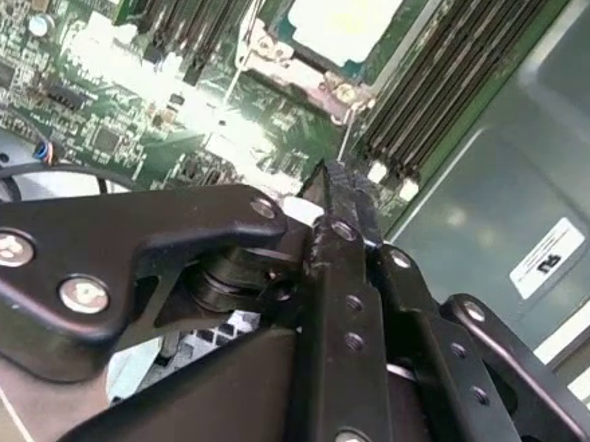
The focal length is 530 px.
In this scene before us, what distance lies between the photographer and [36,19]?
24.8 cm

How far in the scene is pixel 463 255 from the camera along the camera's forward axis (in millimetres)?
239

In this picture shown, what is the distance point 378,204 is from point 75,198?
0.234 metres

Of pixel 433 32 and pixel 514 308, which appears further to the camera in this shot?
pixel 433 32

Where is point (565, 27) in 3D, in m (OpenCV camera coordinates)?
(0.129, -0.093, 0.252)

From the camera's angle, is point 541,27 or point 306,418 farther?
point 541,27

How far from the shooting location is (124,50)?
26.1cm

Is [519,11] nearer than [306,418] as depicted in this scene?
No

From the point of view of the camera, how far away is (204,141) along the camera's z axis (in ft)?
0.935

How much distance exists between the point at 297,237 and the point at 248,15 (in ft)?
0.543

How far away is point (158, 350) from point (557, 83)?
223 mm

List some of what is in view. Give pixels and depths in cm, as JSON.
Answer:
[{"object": "cpu cover", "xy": [278, 34], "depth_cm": 25.3}]

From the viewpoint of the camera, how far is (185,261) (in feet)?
0.326

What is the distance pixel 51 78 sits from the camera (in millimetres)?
267

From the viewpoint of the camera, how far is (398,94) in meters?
0.269

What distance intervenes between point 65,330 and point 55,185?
0.898 ft

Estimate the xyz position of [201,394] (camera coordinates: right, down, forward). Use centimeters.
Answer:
(-1.2, 2.2, 6.9)

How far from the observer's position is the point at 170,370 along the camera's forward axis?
29.6 cm
